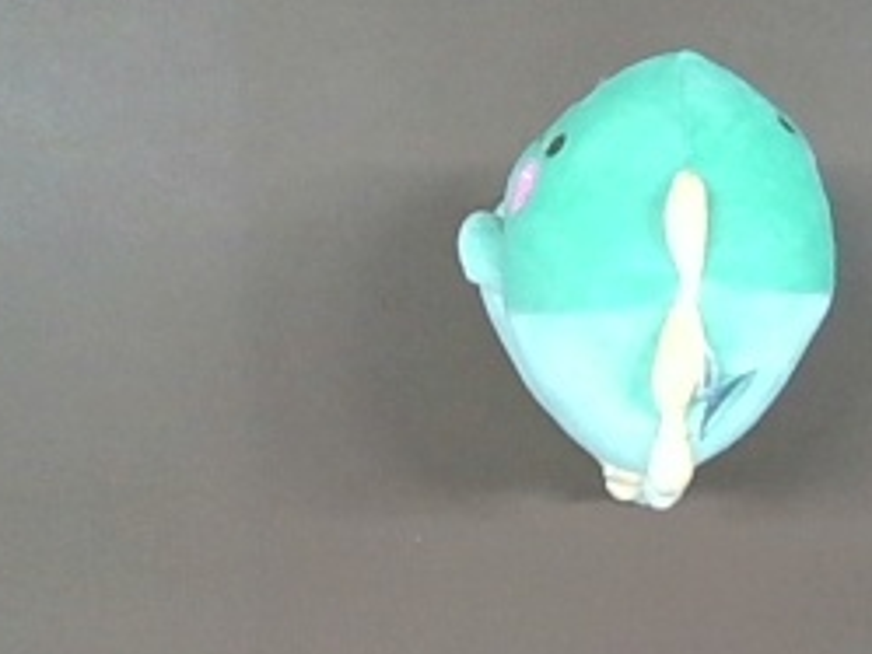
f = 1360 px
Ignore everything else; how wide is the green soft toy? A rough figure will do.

I'd put it at 11 centimetres.

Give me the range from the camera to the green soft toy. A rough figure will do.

Estimated at 38 centimetres.

